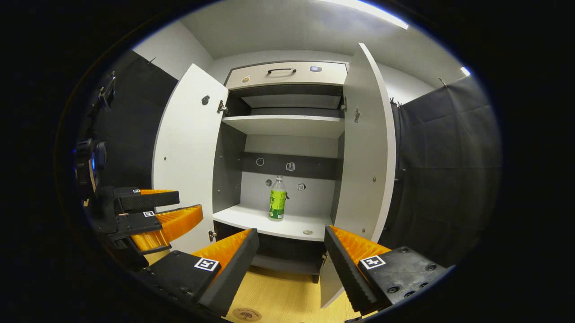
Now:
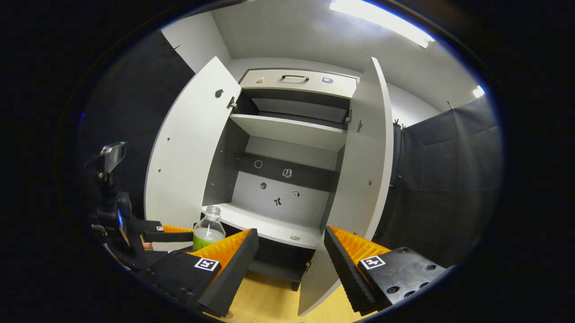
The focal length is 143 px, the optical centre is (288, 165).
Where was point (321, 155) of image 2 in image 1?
[321, 144]
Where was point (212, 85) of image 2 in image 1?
[197, 93]
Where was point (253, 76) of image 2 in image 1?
[238, 75]
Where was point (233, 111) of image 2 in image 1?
[225, 114]
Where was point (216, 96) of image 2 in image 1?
[203, 103]
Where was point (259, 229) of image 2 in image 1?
[268, 227]
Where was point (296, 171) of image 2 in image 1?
[299, 163]
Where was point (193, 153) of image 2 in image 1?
[193, 164]
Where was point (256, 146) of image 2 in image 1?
[255, 144]
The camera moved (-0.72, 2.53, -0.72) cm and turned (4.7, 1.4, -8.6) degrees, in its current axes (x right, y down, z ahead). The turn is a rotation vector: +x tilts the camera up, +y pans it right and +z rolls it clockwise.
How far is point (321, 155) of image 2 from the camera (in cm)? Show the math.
Same point in image 1: (321, 144)
Lens distortion: small
Corrected for the turn = (321, 144) rotated by (-4.7, -1.4, 8.6) degrees = (319, 161)
Parallax in y = 161 - 155 = 6 px, too small to triangulate
Estimated depth ≈ 71.0 cm
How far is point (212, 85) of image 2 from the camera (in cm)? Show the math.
Same point in image 1: (197, 93)
Lens distortion: too large to triangulate
Estimated depth ≈ 36.8 cm
